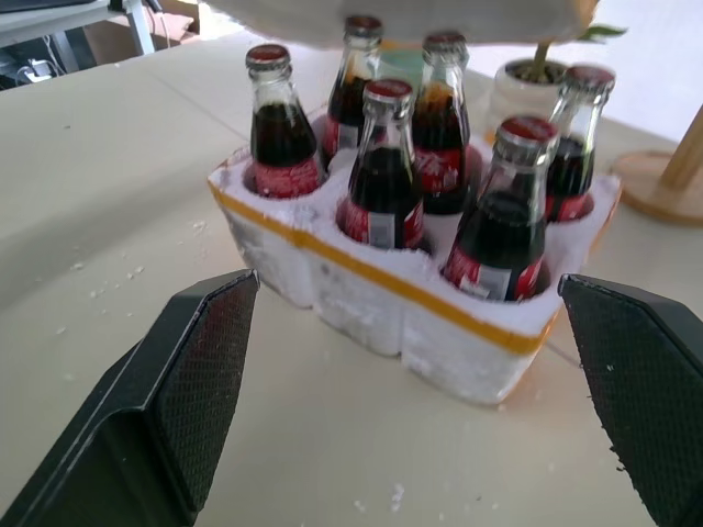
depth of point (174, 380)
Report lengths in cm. 6.1 centimeters
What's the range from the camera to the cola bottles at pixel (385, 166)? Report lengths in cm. 25.1 centimeters
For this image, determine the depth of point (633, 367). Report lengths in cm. 7.5 centimeters
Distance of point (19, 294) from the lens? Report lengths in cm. 37.0 centimeters
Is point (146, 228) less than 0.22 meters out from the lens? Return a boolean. false
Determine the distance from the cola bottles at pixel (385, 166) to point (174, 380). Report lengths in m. 0.209 meters
